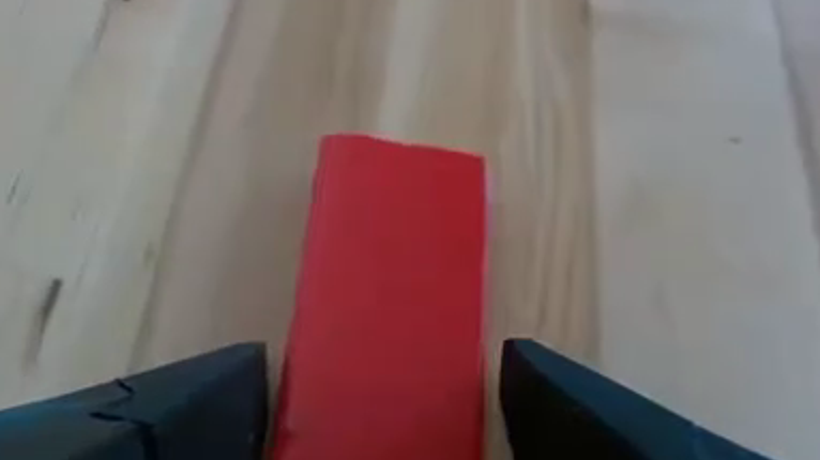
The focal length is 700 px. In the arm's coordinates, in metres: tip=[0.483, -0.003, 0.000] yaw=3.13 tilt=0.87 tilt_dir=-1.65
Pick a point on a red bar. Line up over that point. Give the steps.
Red bar: at (386, 289)
Going straight down, the gripper lands at: (379, 373)
Error right in the image ≈ 0.001 m
Error up in the image ≈ 0.010 m
Image right, in the arm's axes = (cos(yaw), sin(yaw)) = (cos(3.13), sin(3.13)) = (-1.000, 0.012)
Image up, in the arm's axes = (-sin(yaw), cos(yaw)) = (-0.012, -1.000)
Move = error right * image right + error up * image up = 0.001 * (-1.000, 0.012) + 0.010 * (-0.012, -1.000) = (-0.001, -0.010) m
Target = tip + move = (0.483, -0.003) + (-0.001, -0.010) = (0.482, -0.013) m
Distance to move = sqrt((-0.001)^2 + (-0.010)^2) = 0.010 m
Lined up before moving (within 0.02 m)? 0.010 < 0.02, so yes
